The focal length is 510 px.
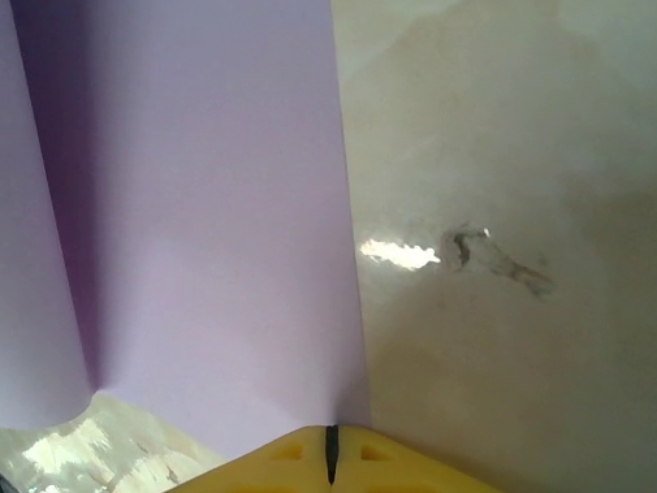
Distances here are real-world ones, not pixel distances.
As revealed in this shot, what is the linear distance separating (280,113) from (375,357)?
0.04 m

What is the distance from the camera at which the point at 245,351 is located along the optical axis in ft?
0.33

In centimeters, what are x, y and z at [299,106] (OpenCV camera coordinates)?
(-0.4, -1.9, 7.2)

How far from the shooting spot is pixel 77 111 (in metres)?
0.10

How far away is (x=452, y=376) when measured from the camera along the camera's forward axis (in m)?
0.07

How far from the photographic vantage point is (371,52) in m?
0.06

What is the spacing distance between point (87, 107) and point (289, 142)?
51 millimetres

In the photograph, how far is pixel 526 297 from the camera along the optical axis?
0.06 metres

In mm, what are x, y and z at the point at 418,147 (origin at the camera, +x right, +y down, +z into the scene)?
(11, -12, 63)

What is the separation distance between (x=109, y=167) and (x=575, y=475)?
0.323ft

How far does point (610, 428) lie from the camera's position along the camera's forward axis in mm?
61

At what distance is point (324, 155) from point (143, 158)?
0.139ft

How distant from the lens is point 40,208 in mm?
103

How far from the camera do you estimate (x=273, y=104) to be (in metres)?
0.07

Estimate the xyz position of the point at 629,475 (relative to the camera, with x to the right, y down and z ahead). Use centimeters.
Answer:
(3.7, 2.8, 6.2)

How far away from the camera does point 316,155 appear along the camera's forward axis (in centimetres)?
7.3

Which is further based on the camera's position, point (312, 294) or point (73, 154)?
point (73, 154)

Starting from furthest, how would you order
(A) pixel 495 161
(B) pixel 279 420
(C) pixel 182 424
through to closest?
1. (C) pixel 182 424
2. (B) pixel 279 420
3. (A) pixel 495 161

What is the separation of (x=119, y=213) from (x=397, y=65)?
0.07 meters

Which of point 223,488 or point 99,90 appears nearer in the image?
point 223,488

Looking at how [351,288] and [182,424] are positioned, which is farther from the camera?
[182,424]

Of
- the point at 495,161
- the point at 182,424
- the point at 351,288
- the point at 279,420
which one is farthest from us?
the point at 182,424
